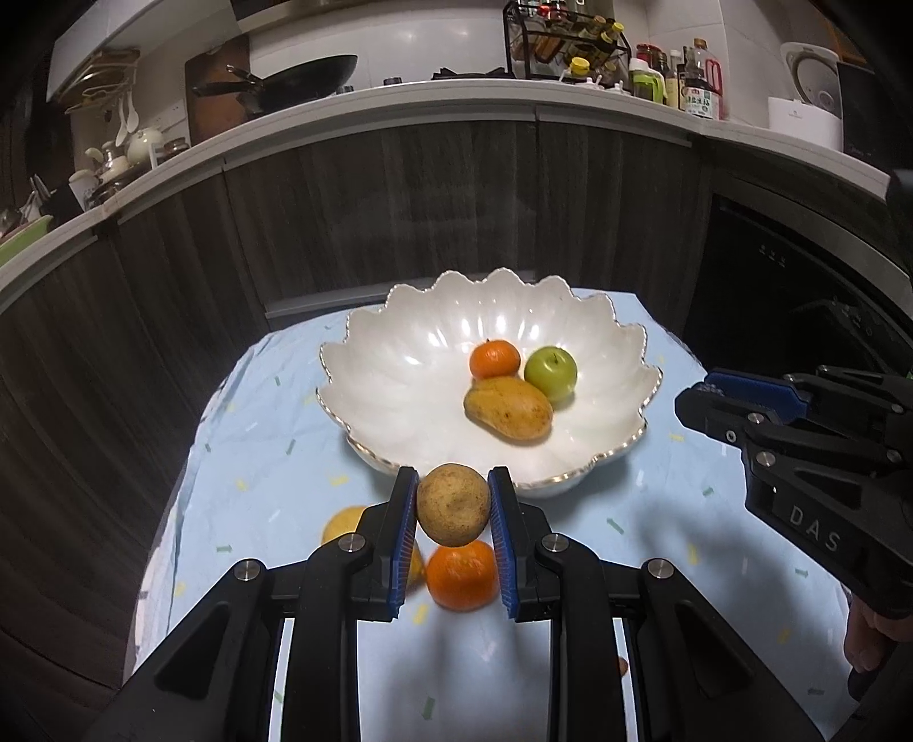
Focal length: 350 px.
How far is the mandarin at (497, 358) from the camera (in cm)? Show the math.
Real span ≈ 4.6 cm
Edges: (469, 362), (520, 356)
Span in the image = √((520 - 469)² + (362 - 356)²) = 51 px
Depth = focal length × real span / span in the image = 350 × 4.6 / 51 = 31.6 cm
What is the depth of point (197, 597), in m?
0.17
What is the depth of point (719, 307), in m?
0.59
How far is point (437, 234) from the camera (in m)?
0.61
